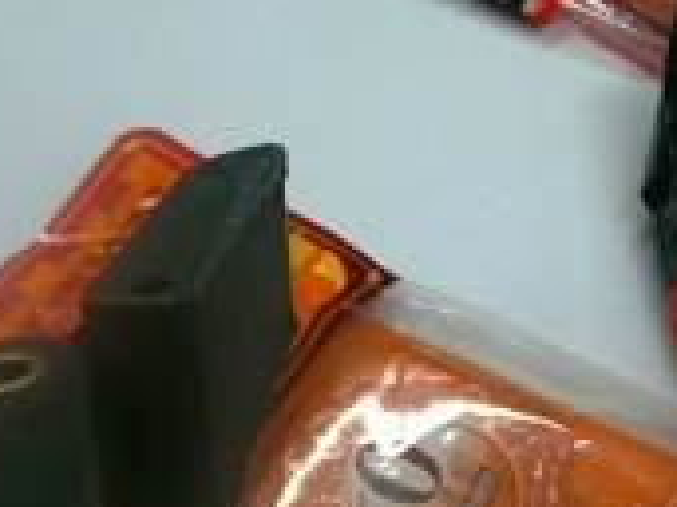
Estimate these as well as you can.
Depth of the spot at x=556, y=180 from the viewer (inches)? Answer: 10 inches from the camera.
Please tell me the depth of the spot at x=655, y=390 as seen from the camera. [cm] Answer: 21 centimeters from the camera.
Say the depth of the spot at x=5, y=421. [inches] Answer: The depth is 3 inches.
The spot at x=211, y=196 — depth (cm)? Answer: 10 centimeters from the camera.
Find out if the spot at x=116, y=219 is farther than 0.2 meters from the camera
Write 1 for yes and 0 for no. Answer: 1
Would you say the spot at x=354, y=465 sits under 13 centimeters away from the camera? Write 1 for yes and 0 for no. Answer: 0
